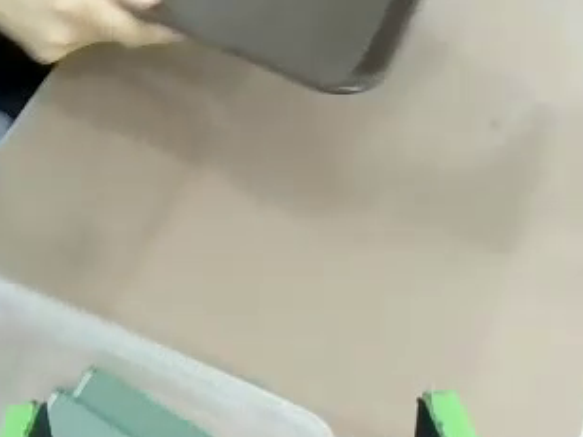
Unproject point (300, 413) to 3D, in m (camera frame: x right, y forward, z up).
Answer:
(0.007, 0.446, -0.131)

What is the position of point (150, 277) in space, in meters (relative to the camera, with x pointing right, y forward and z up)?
(-0.118, 0.562, -0.050)

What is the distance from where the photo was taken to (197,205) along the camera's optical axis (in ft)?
1.934

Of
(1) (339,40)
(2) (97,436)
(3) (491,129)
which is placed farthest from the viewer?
(3) (491,129)

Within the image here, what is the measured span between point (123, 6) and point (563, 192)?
1.539 feet

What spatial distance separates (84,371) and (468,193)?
37.9cm

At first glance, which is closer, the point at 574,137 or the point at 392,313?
the point at 392,313

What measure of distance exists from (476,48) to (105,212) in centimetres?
41.4

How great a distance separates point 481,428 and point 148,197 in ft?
1.158

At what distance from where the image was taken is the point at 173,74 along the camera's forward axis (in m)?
0.632

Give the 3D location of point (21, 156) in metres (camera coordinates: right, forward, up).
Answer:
(-0.244, 0.583, 0.056)

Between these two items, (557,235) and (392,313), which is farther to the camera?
(557,235)

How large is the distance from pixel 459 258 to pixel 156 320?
0.895 feet

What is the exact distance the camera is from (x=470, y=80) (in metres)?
0.675

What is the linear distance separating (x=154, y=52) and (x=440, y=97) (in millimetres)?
285

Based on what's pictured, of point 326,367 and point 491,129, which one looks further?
point 491,129

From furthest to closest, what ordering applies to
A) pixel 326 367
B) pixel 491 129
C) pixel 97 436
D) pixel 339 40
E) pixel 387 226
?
pixel 491 129 > pixel 387 226 > pixel 326 367 > pixel 97 436 > pixel 339 40

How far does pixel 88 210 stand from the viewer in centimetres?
57.4

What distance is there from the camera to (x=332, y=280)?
582mm

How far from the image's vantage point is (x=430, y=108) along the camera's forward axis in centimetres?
65.5

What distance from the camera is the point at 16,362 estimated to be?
0.520m

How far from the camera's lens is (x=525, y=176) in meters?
0.645

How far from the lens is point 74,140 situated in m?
0.595
